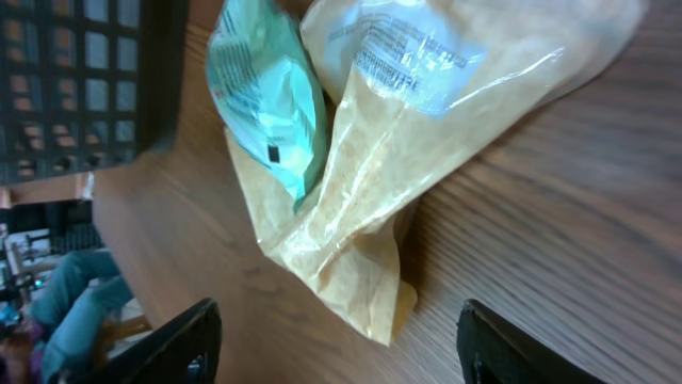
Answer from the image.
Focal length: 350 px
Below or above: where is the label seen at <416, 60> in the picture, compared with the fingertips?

above

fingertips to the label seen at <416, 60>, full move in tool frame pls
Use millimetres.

28 right, 62 up and 62 forward

